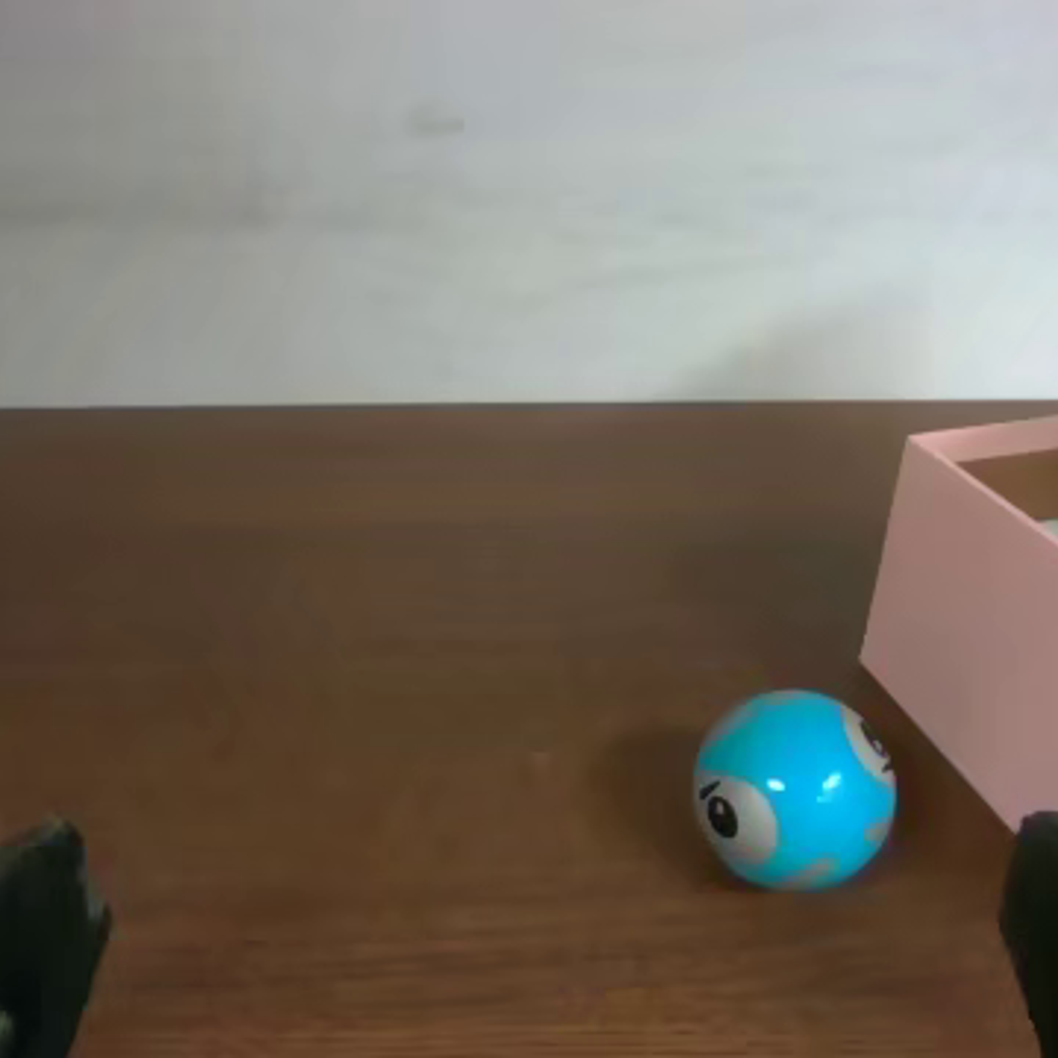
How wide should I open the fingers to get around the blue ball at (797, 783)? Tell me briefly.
It's about 2.2 inches across.
